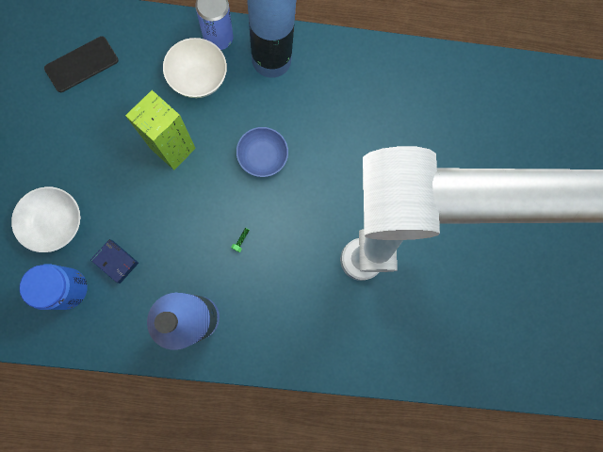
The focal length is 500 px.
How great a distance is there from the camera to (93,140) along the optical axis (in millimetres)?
1047

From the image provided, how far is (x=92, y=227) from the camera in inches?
40.07

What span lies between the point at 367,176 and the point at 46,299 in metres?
0.701

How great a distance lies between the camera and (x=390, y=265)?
83.6 cm

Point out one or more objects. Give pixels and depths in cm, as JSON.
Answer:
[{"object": "jar", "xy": [53, 287], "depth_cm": 88.3}, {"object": "bowl", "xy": [194, 68], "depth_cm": 108.3}, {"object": "phone", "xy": [81, 64], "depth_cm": 106.4}, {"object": "box", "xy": [161, 129], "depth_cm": 86.7}]

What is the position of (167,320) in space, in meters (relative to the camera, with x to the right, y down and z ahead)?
(-0.188, 0.133, 0.695)

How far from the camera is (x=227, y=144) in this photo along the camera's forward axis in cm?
106.3

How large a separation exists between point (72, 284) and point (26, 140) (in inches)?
13.67

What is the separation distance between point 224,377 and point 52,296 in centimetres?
35.5

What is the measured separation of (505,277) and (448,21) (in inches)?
55.97

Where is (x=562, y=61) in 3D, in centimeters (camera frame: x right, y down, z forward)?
(60.2, -38.0, 114.4)

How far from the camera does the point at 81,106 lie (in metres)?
1.057

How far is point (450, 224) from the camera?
106.5 centimetres

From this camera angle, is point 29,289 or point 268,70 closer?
point 29,289

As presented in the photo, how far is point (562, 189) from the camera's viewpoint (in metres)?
0.434

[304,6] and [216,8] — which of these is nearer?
[216,8]

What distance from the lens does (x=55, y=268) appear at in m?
0.891

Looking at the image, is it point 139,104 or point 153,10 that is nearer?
point 139,104
